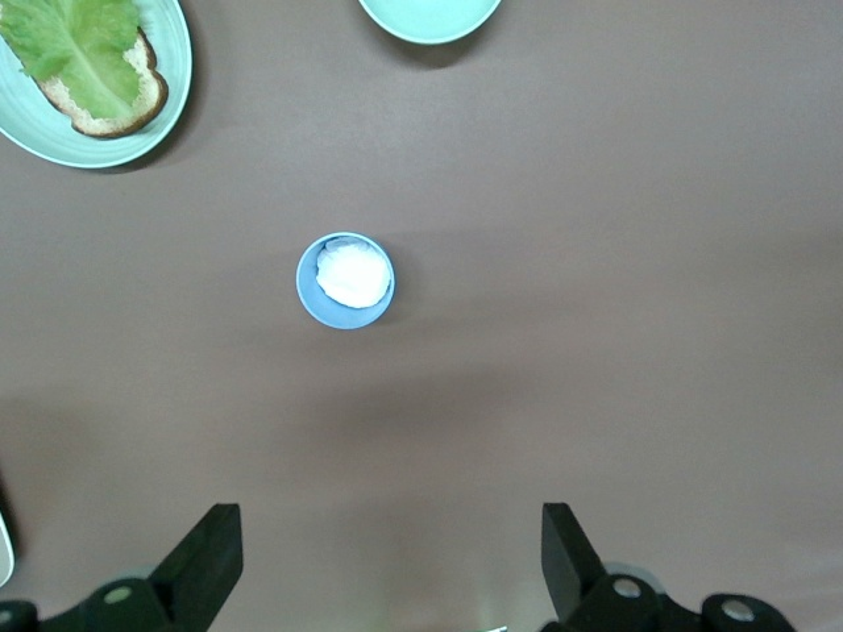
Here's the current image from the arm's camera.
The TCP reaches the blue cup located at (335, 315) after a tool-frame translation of 3.1 in to the left, 1.5 in up and 13.6 in forward.
